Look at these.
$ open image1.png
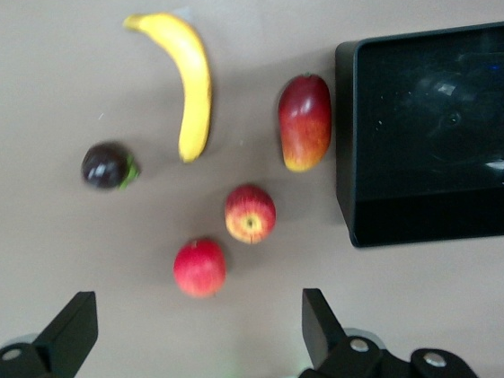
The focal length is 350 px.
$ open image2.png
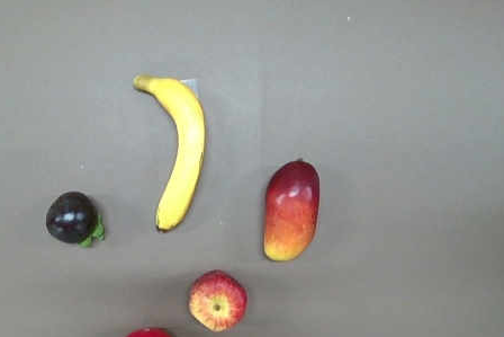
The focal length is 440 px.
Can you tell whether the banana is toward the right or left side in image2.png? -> Left.
